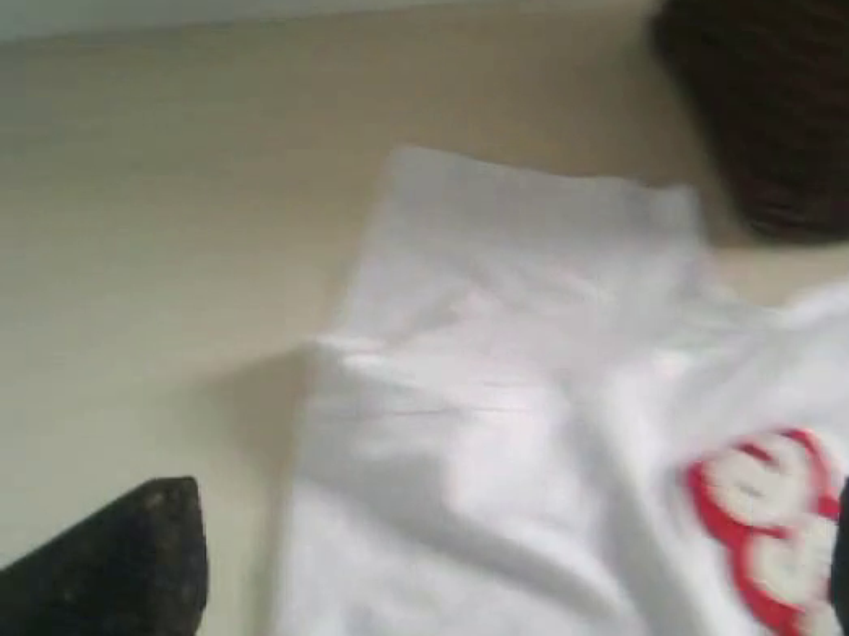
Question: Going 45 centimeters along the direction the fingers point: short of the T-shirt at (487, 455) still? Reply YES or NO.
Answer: NO.

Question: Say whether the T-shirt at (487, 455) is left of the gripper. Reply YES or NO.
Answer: YES.

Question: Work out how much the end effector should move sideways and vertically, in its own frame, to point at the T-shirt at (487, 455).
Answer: 1.4 centimeters left, then 9.9 centimeters down.

